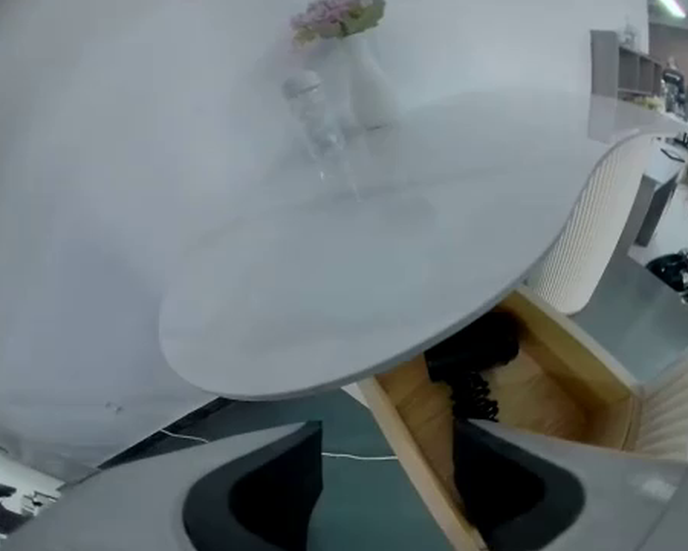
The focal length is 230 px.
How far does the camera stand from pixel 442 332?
0.310 feet

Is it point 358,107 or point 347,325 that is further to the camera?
point 358,107

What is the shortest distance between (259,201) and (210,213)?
274 millimetres

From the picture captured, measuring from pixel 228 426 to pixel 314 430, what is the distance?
44.48 inches

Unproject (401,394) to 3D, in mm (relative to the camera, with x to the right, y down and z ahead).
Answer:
(75, 164, 285)

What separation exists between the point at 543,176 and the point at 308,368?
22.6 centimetres

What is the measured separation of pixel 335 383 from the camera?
0.100 m

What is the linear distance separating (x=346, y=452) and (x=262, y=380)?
687mm

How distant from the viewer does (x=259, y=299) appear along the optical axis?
0.585 ft

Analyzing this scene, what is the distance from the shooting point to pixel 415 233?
154mm

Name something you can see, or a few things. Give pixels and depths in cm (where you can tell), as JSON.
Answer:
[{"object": "open drawer", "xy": [425, 461]}, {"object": "hair dryer", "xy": [477, 355], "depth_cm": 23.0}, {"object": "bench", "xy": [366, 257], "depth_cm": 15.6}]

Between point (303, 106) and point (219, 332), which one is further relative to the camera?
point (303, 106)

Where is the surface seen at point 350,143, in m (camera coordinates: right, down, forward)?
(0.006, -0.274, 0.459)

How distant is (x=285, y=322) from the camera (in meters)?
0.146

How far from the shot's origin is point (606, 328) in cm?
51.3

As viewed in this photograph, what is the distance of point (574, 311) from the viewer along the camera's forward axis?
0.609 m

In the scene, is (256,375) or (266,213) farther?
(266,213)

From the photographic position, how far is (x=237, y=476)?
2.12 inches
